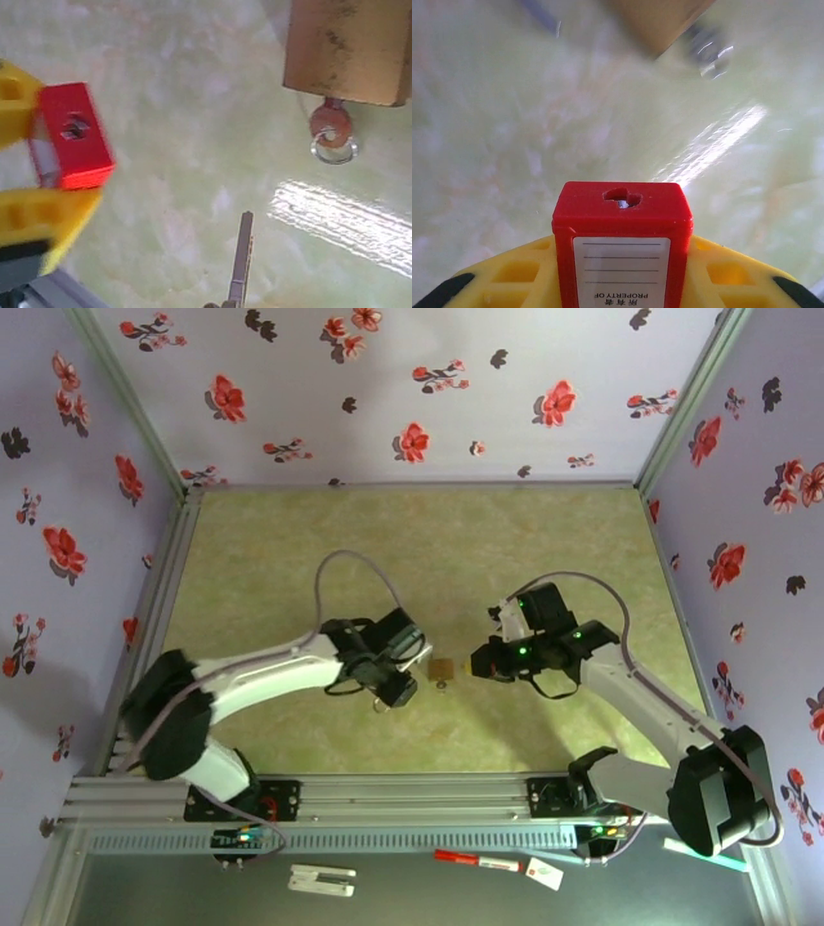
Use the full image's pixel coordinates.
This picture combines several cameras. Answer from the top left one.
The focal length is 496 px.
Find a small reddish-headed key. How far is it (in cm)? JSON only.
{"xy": [332, 127], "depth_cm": 19.1}
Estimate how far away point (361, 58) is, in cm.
17.0
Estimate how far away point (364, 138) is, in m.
0.192
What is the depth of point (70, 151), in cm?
18.0
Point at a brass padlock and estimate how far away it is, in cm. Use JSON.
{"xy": [354, 45], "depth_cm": 17.1}
